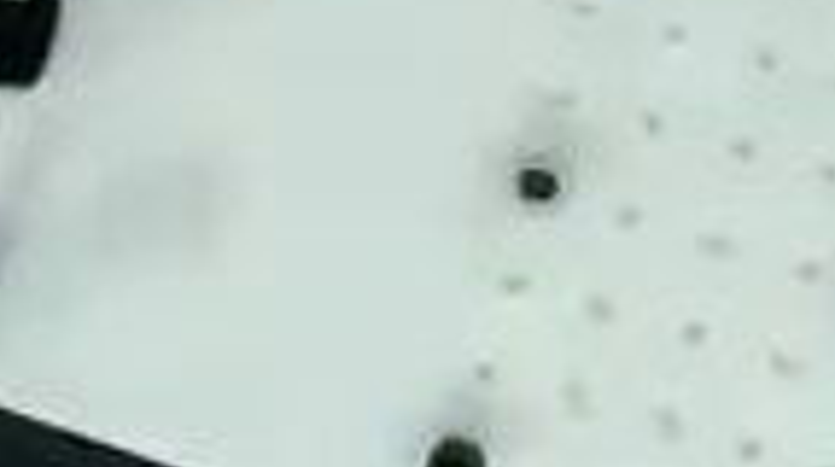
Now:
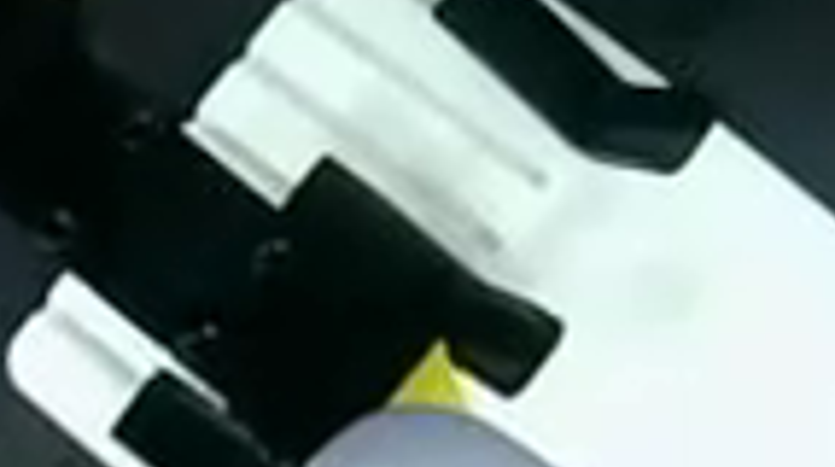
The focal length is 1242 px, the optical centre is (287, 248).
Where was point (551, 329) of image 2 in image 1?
[51, 1]
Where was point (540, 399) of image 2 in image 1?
[136, 90]
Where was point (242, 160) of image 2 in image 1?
out of view
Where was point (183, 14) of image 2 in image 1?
out of view
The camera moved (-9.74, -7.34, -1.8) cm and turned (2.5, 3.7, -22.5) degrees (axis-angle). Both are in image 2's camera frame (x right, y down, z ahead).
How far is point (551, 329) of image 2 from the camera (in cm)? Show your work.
Same point in image 1: (51, 1)
Lens distortion: small
With the camera's turn undone = (51, 1) rotated by (-2.5, -3.7, 22.5) degrees = (74, -34)
Disparity in x = 74 - 551 = -477 px
Pixels from centre = 74 - 287 = -213 px
Depth = (focal length × move right - pixels from centre × move ahead) / disparity = (1242 × (-9.74) - (-213) × (-1.8)) / (-477) = (-12097.08 - 383.4) / (-477) = -12480.48 / (-477) = 26.2 cm
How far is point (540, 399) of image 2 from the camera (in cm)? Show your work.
Same point in image 1: (136, 90)
Lens distortion: small
With the camera's turn undone = (136, 90) rotated by (-2.5, -3.7, 22.5) degrees = (119, 81)
Disparity in x = 119 - 540 = -421 px
Pixels from centre = 119 - 287 = -168 px
Depth = (focal length × move right - pixels from centre × move ahead) / disparity = (1242 × (-9.74) - (-168) × (-1.8)) / (-421) = (-12097.08 - 302.4) / (-421) = -12399.48 / (-421) = 29.5 cm
